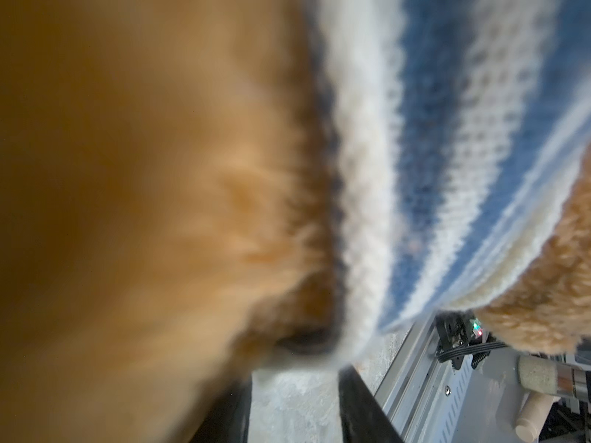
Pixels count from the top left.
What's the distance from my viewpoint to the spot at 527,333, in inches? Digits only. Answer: 3.8
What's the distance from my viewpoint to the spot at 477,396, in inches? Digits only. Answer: 13.1
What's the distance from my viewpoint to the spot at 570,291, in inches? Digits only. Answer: 3.1
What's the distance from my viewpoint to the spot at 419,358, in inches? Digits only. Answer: 9.4
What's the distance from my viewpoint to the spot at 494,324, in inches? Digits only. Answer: 4.1
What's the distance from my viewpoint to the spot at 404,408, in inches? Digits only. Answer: 8.3
